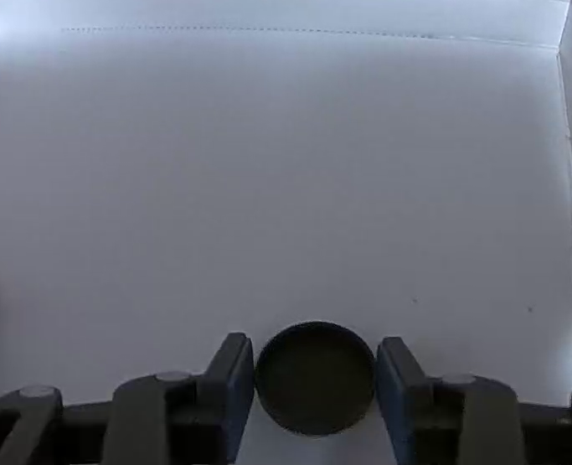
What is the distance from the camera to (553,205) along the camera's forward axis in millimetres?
200

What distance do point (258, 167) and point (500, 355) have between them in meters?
0.11

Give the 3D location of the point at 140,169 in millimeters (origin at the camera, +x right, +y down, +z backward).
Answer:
(-55, -23, -231)

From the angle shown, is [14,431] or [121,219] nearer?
[14,431]

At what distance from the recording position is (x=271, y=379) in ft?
0.58

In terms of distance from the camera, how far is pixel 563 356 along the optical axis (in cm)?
17.1

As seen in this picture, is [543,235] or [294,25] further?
[294,25]

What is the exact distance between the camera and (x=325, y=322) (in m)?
0.18

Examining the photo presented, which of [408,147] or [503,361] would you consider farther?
[408,147]

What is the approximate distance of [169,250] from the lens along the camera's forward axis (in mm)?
209

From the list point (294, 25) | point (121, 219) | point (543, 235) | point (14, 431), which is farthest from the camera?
point (294, 25)

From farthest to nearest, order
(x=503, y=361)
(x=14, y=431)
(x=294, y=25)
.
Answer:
1. (x=294, y=25)
2. (x=503, y=361)
3. (x=14, y=431)

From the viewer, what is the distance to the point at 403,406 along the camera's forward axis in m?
0.10

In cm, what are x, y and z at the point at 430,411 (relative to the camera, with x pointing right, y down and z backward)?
(2.3, 2.9, -9.7)

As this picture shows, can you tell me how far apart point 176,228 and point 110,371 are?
55mm

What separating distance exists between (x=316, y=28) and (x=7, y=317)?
0.17m

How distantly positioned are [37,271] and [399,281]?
126 millimetres

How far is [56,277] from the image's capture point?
0.21 meters

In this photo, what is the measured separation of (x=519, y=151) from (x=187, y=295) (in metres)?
0.13

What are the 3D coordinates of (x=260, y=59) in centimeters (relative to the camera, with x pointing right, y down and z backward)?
(-1.1, -7.2, -25.4)

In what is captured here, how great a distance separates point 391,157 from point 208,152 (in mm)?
68

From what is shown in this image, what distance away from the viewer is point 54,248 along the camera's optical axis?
8.49 inches

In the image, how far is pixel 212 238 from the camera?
21.0 cm
